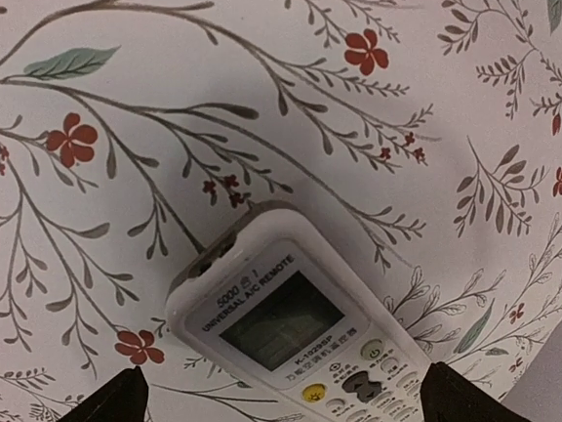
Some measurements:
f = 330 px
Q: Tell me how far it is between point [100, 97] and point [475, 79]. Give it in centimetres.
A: Approximately 12.4 cm.
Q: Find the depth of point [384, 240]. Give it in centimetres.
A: Its depth is about 11.4 cm.
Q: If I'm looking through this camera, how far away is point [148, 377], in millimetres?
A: 113 mm.
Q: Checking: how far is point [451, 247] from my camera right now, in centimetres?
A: 12.3 cm, roughly.
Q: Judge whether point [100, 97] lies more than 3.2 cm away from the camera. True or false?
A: True.
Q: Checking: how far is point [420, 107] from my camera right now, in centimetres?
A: About 10.0 cm from the camera.
